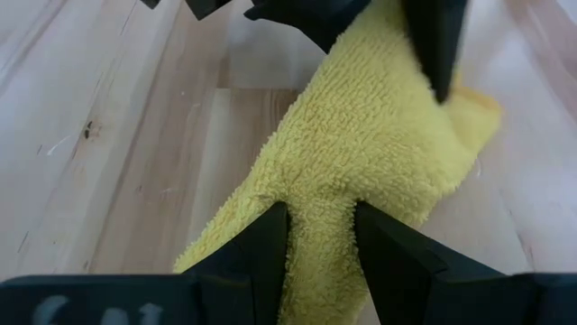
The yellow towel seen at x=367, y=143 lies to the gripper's right.
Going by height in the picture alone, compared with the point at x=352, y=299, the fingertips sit higher.
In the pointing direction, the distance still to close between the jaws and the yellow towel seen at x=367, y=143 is 1 centimetre.
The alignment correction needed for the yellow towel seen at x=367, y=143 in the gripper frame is 1.9 cm to the right and 2.5 cm up.
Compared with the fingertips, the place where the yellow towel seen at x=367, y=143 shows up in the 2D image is higher.
